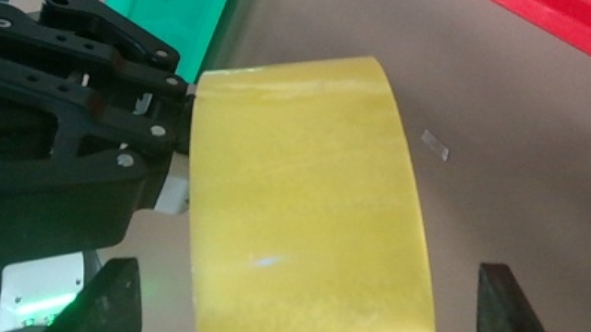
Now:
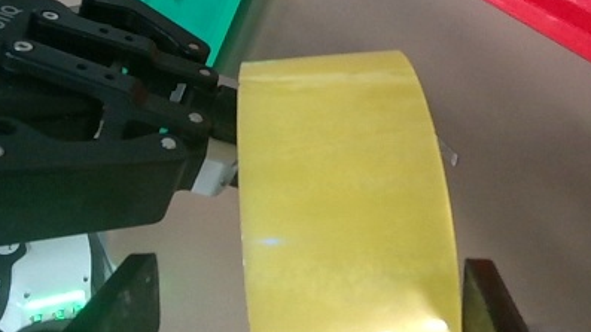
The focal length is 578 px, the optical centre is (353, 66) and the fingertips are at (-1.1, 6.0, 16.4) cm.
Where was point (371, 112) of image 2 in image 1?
[339, 127]
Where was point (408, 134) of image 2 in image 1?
[379, 151]
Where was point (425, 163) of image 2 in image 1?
[396, 182]
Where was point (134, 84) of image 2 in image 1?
[91, 96]
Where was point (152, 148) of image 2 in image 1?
[106, 166]
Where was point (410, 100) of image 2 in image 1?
[382, 112]
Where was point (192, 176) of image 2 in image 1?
[154, 194]
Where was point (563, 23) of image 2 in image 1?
[555, 12]
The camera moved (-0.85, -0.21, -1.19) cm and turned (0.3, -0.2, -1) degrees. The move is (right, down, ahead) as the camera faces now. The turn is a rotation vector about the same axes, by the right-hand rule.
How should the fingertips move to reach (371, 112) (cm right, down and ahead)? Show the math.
Same point in image 1: (339, 127)
Lens distortion: small
With the camera's turn undone = (339, 127) rotated by (-0.3, 0.2, 1) degrees = (340, 130)
Disparity in x = 340 − 371 = -31 px
Pixels from centre = 340 − 353 = -13 px
Depth = (focal length × move right − pixels from centre × move ahead) ÷ disparity = (578 × (-0.85) − (-13) × (-1.19)) ÷ (-31) = (-491.3 − 15.47) ÷ (-31) = -506.77 ÷ (-31) = 16.3 cm
Right of the camera = (x − centre x) × depth ÷ focal length = (371 − 353) × 16.3 ÷ 578 = 0.5 cm
Down from the camera = (y − centre y) × depth ÷ focal length = (112 − 66) × 16.3 ÷ 578 = 1.3 cm
Offset = (right, down, depth) − fingertips = (0.5, 1.3, 16.3) − (-1.1, 6.0, 16.4) = (1.6, -4.7, -0.1) cm
Between the fingers? no
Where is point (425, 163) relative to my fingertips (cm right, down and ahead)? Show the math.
Same point in image 1: (396, 182)
Lens distortion: small
With the camera's turn undone = (396, 182) rotated by (-0.3, 0.2, 1) degrees = (396, 186)
Disparity in x = 396 − 425 = -29 px
Pixels from centre = 396 − 353 = 43 px
Depth = (focal length × move right − pixels from centre × move ahead) ÷ disparity = (578 × (-0.85) − 43 × (-1.19)) ÷ (-29) = (-491.3 − (-51.17)) ÷ (-29) = -440.13 ÷ (-29) = 15.2 cm
Right of the camera = (x − centre x) × depth ÷ focal length = (425 − 353) × 15.2 ÷ 578 = 1.9 cm
Down from the camera = (y − centre y) × depth ÷ focal length = (163 − 66) × 15.2 ÷ 578 = 2.6 cm
Offset = (right, down, depth) − fingertips = (1.9, 2.6, 15.2) − (-1.1, 6.0, 16.4) = (3.0, -3.4, -1.2) cm
Between the fingers? no
